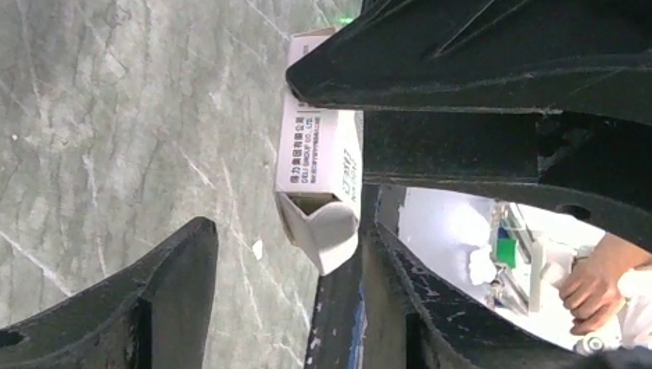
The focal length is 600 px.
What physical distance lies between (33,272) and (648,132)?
0.192m

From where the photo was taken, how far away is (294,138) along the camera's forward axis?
156 mm

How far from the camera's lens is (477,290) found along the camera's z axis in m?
0.772

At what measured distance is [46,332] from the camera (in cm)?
7.9

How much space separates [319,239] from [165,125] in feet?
0.382

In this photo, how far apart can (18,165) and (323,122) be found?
100mm

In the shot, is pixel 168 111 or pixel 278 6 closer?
pixel 168 111

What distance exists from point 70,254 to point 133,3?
0.097 meters

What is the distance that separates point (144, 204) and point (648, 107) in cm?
17.7

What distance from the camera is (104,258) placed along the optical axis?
217mm

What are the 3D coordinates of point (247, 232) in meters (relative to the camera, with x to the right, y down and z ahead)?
(-0.039, 0.024, 0.300)

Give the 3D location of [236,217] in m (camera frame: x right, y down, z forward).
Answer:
(-0.044, 0.016, 0.291)

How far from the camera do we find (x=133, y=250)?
0.230 meters

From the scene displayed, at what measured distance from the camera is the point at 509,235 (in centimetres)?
94.6

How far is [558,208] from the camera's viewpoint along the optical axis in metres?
0.179

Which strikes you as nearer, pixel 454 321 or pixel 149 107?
pixel 454 321

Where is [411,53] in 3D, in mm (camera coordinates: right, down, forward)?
(22, -34, 155)

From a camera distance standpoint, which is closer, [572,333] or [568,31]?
[568,31]

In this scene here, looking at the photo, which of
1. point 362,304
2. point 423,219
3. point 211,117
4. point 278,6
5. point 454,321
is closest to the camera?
point 454,321

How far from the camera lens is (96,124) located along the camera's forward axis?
0.693 ft

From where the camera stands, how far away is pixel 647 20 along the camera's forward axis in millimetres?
141

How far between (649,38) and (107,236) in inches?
7.17

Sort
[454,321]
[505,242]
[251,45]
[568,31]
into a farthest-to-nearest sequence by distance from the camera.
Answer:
1. [505,242]
2. [251,45]
3. [568,31]
4. [454,321]
